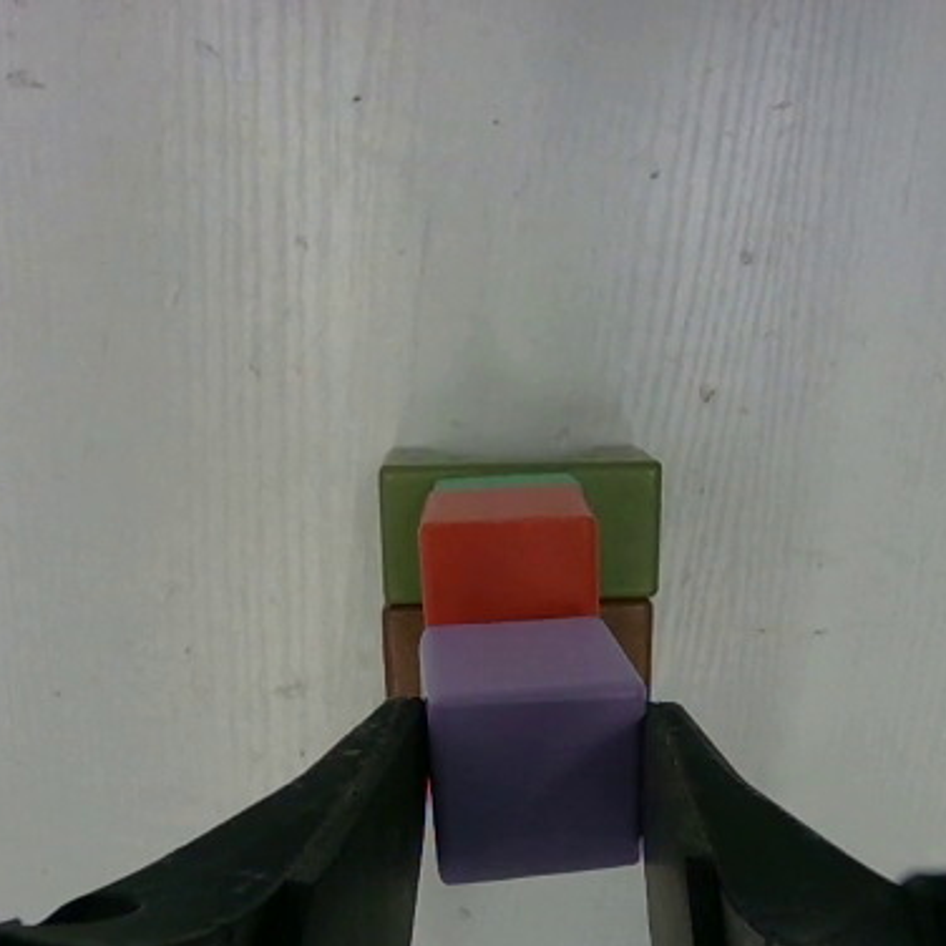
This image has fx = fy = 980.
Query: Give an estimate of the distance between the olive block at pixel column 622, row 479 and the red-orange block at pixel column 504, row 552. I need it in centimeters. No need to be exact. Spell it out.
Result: Five centimetres.
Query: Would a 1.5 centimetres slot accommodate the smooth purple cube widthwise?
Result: Nope.
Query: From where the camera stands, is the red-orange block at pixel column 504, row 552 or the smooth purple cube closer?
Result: The smooth purple cube.
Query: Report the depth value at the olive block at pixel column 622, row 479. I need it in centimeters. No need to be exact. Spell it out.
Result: Twenty-one centimetres.
